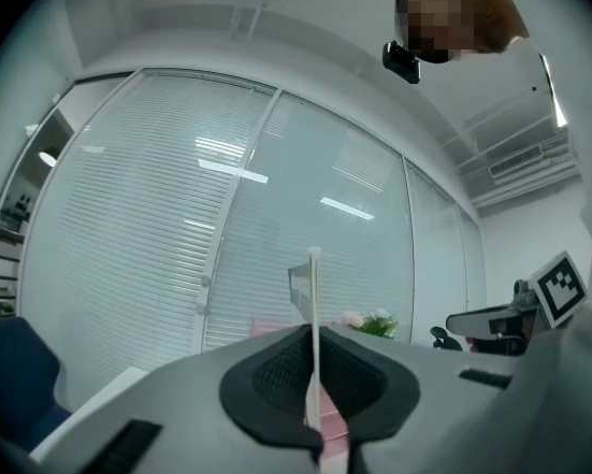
(1) How far do you reckon pixel (239, 130) is from pixel (391, 317)?
(1) 25.6 inches
(2) 15.1 inches
(3) 43.5 inches
Solution: (3)
(2) Does pixel (391, 317) lie farther from the camera than pixel (455, 246)?
(1) No
(2) Yes
Solution: (1)
(3) What's the z-distance of pixel (379, 284) from the camera?
(1) 94.5 inches
(2) 64.2 inches
(3) 43.7 inches
(4) 29.7 inches
Solution: (4)
(4) Pixel (407, 309) is how far from the camera?
(1) 30.7 inches
(2) 13.1 inches
(3) 20.0 inches
Solution: (1)
(5) Of pixel (364, 117) and pixel (239, 130), which is a longer way from the camera?
(1) pixel (364, 117)
(2) pixel (239, 130)
Solution: (1)
(6) how far away is pixel (289, 117) from the camera in this shot
(1) 53.1 inches
(2) 34.0 inches
(3) 21.8 inches
Solution: (2)
(7) Roughly how far is pixel (379, 284) from pixel (455, 246) in the actual scene?
(1) 225.5 inches
(2) 53.0 inches
(3) 109.3 inches
(4) 465.2 inches
Solution: (2)
